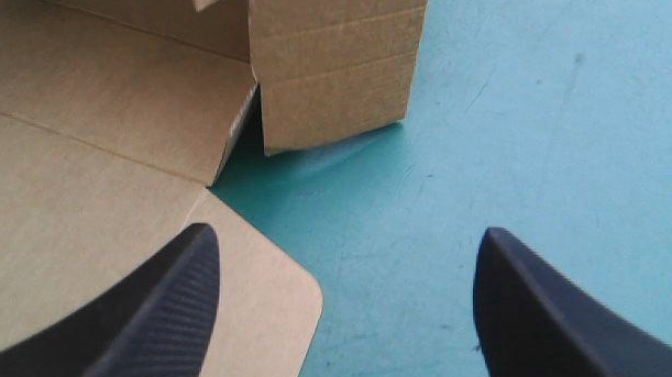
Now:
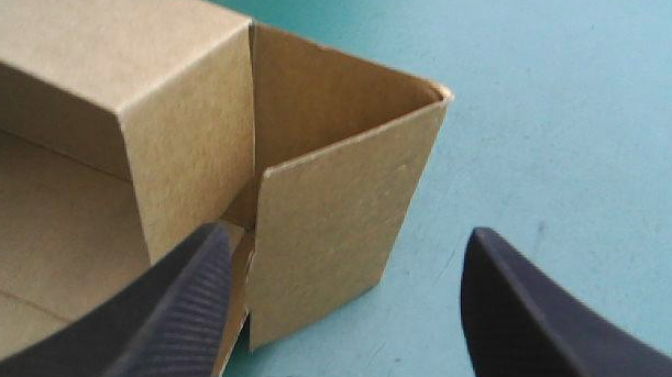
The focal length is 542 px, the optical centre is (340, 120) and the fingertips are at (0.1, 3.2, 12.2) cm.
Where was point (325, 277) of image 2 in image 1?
[337, 69]
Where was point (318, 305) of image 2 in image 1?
[334, 112]
